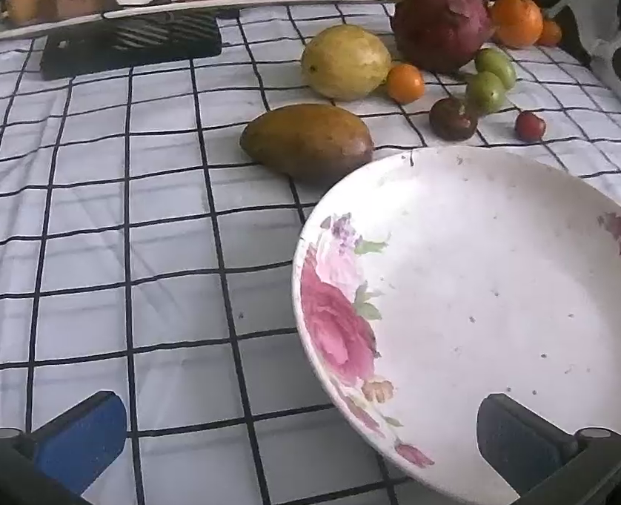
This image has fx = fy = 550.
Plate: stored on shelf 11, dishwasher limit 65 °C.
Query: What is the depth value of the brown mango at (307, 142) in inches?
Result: 11.6in
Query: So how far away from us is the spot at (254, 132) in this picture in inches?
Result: 12.2in
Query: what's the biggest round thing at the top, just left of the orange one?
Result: It's a dragon fruit.
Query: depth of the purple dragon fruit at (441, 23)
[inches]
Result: 15.0in
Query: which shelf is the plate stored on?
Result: The plate is stored on shelf 11.
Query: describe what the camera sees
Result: Gripper fingers are over a table with a white and black checked cloth, a floral-rimmed white plate, and assorted fruit toward the back.
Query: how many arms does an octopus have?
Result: An octopus has eight arms.
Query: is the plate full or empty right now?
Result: Empty, just some small specks.
